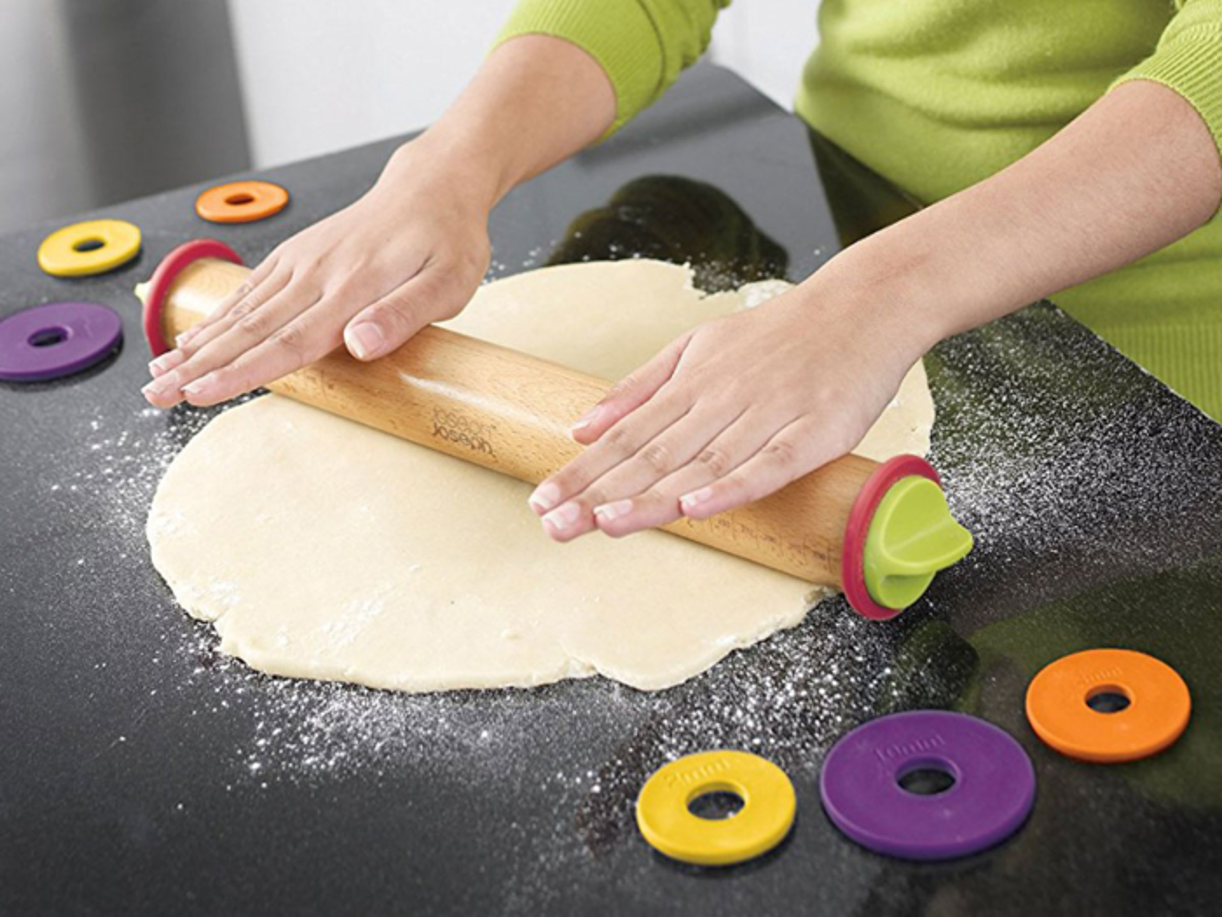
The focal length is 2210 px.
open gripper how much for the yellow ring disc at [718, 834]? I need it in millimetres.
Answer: 52 millimeters
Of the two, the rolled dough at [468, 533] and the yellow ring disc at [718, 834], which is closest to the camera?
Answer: the yellow ring disc
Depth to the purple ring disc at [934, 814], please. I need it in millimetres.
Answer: 710 millimeters
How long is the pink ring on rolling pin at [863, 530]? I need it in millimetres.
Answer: 55 millimeters
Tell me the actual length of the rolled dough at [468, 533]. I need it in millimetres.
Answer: 303 millimeters
